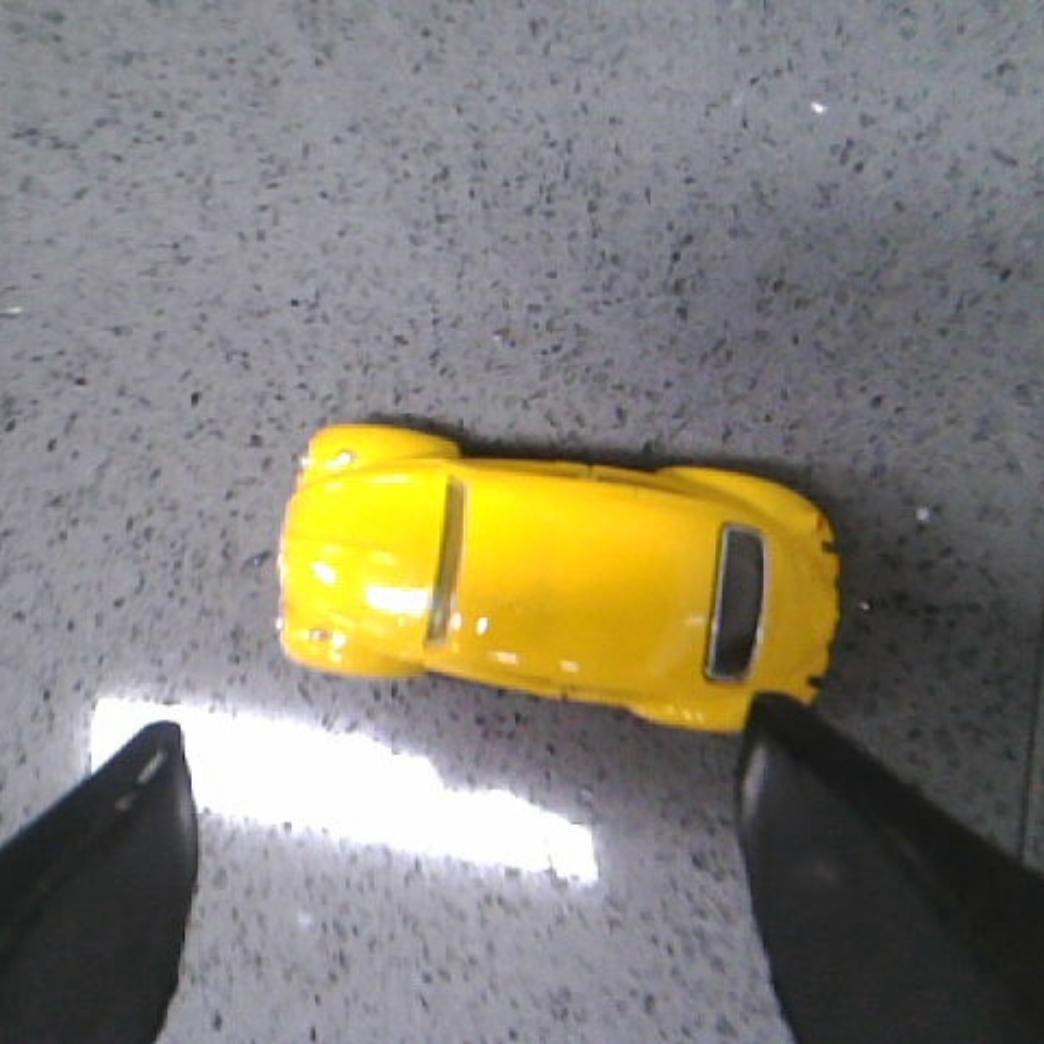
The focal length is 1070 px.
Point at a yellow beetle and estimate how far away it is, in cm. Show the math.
Pixel: (668, 592)
Opposite edges: (284, 533), (836, 619)
Size in pixels = √((836 - 284)² + (619 - 533)²) = 559 px
True size ≈ 10.1 cm
Depth = focal length · true size / size in pixels = 1070 · 10.1 / 559 = 19.3 cm
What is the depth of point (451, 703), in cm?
21.6
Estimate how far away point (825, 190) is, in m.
0.213
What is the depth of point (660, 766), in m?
0.210
